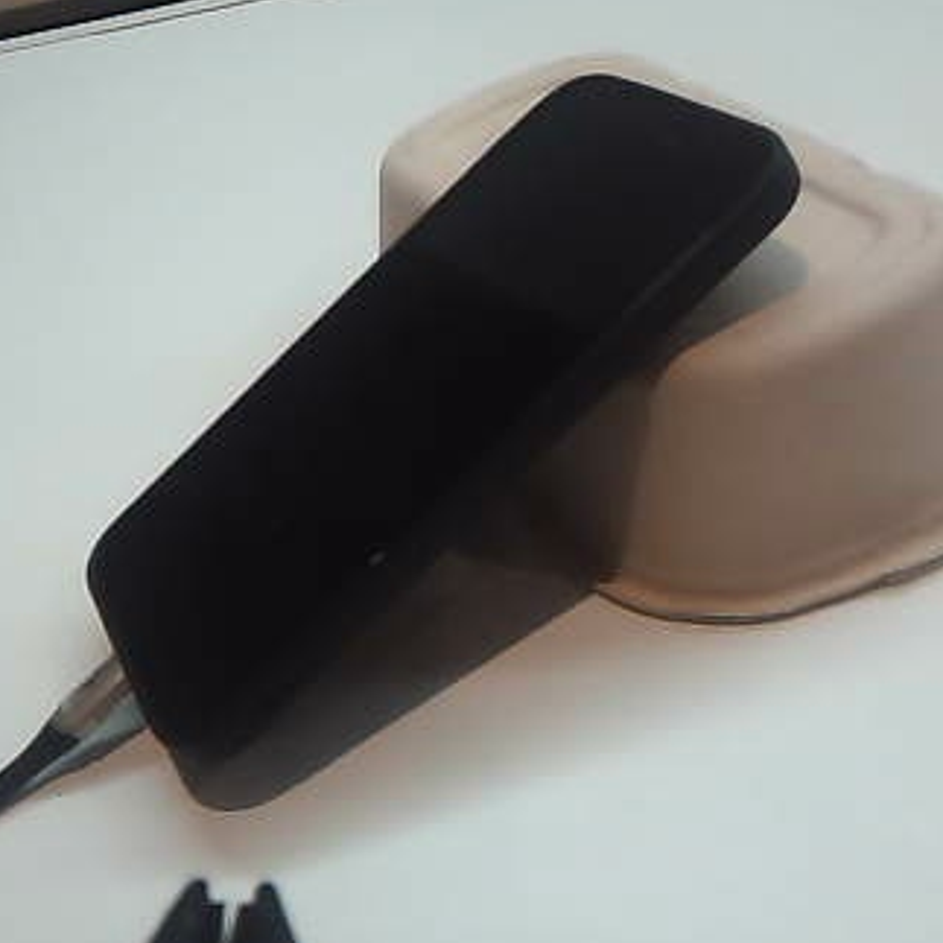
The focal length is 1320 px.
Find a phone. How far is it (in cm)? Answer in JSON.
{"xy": [325, 559], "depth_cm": 25.3}
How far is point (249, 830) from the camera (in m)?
0.255
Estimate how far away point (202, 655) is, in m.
0.258
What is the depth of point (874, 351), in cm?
25.2
